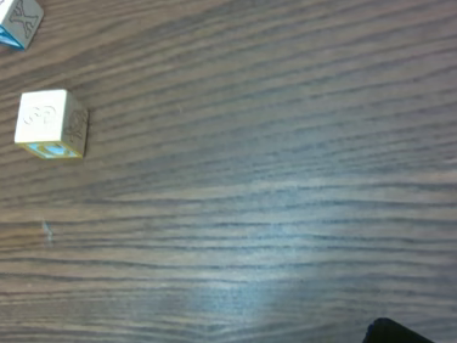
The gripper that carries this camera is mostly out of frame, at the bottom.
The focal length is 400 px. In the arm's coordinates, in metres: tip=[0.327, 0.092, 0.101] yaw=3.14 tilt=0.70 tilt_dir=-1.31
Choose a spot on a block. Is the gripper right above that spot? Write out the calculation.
Block: at (5, 11)
Going straight down, the gripper lands at: (224, 313)
Gap right in the image ~ -0.129 m
Gap up in the image ~ 0.180 m
Image right, in the arm's axes = (cos(yaw), sin(yaw)) = (cos(3.14), sin(3.14)) = (-1.000, 0.002)
Image up, in the arm's axes = (-sin(yaw), cos(yaw)) = (-0.002, -1.000)
Move = gap right * image right + gap up * image up = -0.129 * (-1.000, 0.002) + 0.180 * (-0.002, -1.000) = (0.129, -0.180) m
New position = tip + move = (0.327, 0.092) + (0.129, -0.180) = (0.456, -0.088) m
Length of the move = sqrt(0.129**2 + (-0.180)**2) = 0.221 m
Lined up (within 0.02 m)? 0.221 >= 0.02, so no
